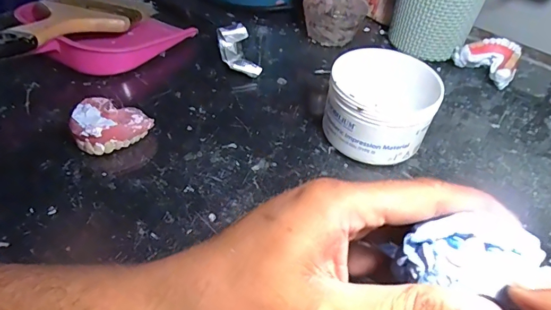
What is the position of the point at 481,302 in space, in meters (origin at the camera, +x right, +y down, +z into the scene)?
(0.074, 0.053, 0.149)

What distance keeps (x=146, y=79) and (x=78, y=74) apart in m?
0.062

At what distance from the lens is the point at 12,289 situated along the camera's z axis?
0.586 feet

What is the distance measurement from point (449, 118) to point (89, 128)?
1.083ft

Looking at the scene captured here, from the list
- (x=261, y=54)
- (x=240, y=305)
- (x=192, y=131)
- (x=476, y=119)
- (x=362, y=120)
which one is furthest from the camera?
(x=261, y=54)

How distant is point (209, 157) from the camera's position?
0.346 m

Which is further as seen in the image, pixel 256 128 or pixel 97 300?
pixel 256 128

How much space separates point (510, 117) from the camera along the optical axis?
0.421 metres

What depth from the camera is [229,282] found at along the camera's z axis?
0.159 meters

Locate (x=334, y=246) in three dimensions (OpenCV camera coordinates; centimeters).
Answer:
(2.3, 3.6, 16.4)

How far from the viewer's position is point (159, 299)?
165 mm

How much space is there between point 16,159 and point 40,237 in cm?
8.0

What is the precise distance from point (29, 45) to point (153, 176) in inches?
6.12

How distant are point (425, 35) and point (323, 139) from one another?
191mm

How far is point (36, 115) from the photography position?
0.367m

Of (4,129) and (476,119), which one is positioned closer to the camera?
(4,129)

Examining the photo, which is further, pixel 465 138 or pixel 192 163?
pixel 465 138

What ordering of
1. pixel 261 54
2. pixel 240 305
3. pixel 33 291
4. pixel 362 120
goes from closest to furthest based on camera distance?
pixel 240 305 → pixel 33 291 → pixel 362 120 → pixel 261 54

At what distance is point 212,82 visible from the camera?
0.422m

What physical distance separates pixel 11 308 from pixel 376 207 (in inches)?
6.14

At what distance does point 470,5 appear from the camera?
0.433 metres

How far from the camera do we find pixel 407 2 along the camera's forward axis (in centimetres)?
45.6

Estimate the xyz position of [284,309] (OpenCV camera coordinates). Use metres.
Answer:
(0.003, 0.055, 0.149)
